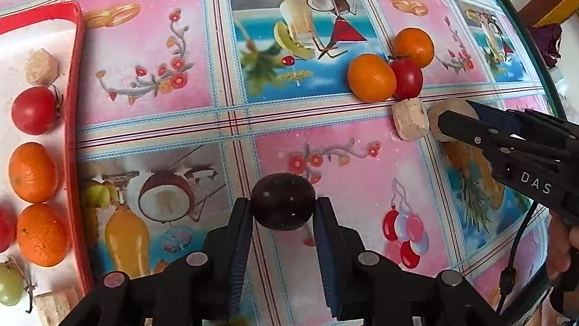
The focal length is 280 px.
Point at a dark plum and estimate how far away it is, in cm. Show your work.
Location: (282, 202)
Edges: (250, 201), (315, 201)
Size in the image = 315 - 250 = 65 px
Actual size ≈ 2.7 cm
Distance from the camera = focal length × actual size / size in the image = 280 × 2.7 / 65 = 11.6 cm
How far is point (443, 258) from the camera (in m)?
0.168
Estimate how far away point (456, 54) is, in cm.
24.9
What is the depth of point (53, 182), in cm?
11.7
